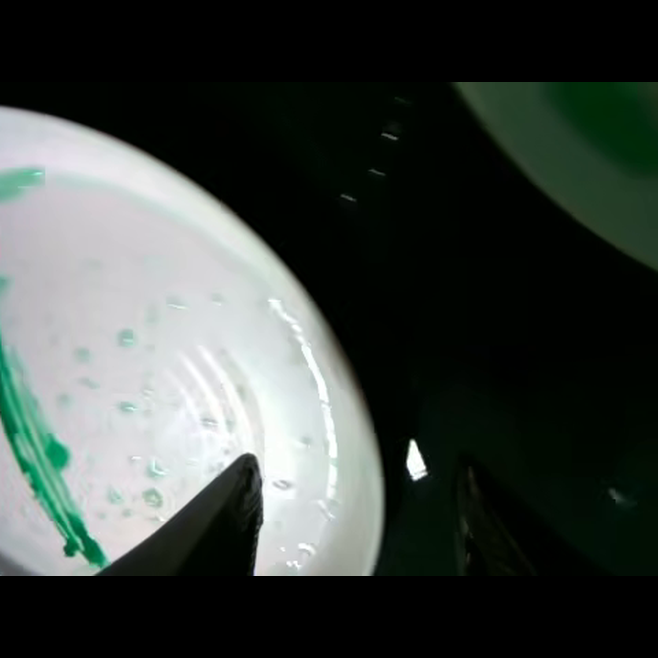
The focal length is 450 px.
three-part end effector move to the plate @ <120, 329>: 64 mm to the left / 19 mm up / 40 mm forward
